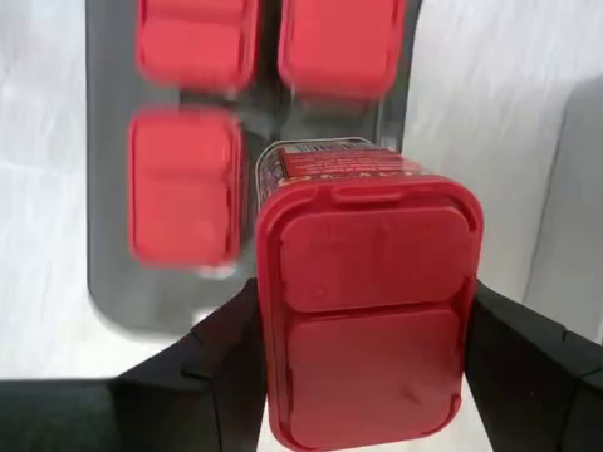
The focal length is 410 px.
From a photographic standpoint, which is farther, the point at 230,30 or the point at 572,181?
the point at 572,181

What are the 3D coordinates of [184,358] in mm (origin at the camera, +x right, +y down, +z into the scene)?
(-19, 21, 66)

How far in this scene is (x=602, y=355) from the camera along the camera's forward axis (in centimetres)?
6.1

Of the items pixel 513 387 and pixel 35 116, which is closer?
pixel 513 387

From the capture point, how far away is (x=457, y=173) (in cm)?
24.4

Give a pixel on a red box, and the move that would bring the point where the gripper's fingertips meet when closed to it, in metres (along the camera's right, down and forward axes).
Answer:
(364,315), offset (-0.002, -0.001, -0.019)

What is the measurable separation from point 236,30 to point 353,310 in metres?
0.12

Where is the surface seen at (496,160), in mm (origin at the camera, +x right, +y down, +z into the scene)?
(120, -40, 242)

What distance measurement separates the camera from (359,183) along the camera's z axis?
83 millimetres

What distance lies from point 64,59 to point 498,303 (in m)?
0.26

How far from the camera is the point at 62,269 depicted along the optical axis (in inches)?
10.30

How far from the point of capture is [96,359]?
27.0 centimetres

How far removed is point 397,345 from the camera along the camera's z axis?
0.299 ft

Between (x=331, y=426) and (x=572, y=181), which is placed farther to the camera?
(x=572, y=181)

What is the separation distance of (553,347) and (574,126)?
0.21m

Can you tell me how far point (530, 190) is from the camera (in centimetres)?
24.4

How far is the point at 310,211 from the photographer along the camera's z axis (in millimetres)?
82

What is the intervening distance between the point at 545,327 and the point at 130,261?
158 millimetres
